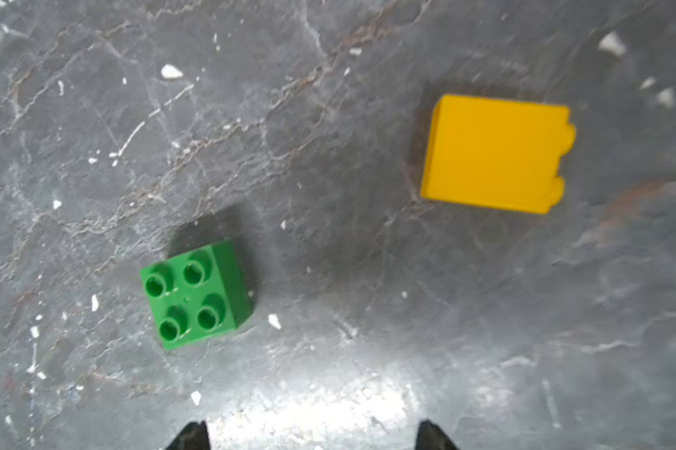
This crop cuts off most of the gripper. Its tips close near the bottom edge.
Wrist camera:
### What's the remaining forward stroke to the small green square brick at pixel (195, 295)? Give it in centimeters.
4.2 cm

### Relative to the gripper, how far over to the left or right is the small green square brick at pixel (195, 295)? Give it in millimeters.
45 mm left

